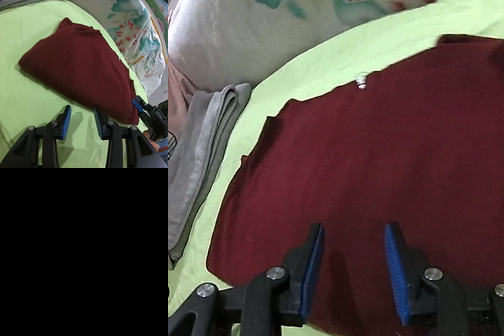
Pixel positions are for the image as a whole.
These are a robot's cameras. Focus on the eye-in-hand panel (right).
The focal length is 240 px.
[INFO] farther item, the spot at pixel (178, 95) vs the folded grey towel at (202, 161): the spot at pixel (178, 95)
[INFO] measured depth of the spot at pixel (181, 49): 0.511 meters
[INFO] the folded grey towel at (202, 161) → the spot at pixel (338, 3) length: 0.430 meters
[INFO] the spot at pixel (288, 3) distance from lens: 0.360 meters
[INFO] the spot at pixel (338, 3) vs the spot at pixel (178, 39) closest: the spot at pixel (338, 3)
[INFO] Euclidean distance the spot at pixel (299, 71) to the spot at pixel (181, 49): 0.415 meters
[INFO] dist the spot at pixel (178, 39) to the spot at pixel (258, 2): 0.318 meters
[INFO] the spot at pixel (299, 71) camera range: 0.416 meters
